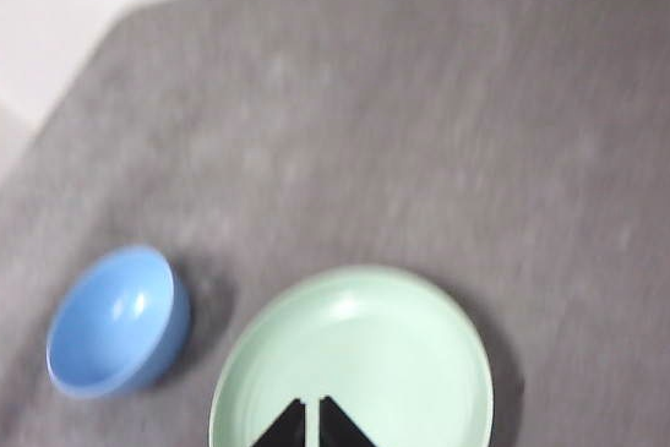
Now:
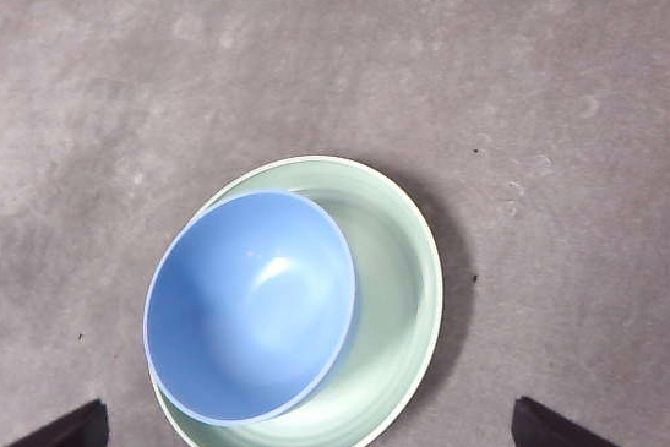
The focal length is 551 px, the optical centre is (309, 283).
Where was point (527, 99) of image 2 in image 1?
[563, 230]
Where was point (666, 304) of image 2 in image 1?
out of view
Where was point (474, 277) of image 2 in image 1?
[521, 386]
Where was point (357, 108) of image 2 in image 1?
[407, 232]
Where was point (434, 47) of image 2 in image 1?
[476, 184]
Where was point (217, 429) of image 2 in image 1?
out of view
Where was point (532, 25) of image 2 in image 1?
[564, 168]
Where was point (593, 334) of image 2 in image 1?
out of view
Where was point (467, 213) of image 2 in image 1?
[512, 328]
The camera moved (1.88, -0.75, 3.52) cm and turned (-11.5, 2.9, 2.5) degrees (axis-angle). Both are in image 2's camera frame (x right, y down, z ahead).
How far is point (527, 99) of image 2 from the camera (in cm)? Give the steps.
Same point in image 1: (563, 230)
Lens distortion: small
With the camera's turn undone = (563, 230) rotated by (11.5, -2.9, -2.5) degrees = (535, 106)
Parallax in x = 535 − 527 = 8 px, too small to triangulate
Estimated depth ≈ 33.5 cm
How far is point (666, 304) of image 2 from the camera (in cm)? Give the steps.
Same point in image 1: out of view, so can't triangulate
Estimated depth ≈ 27.1 cm
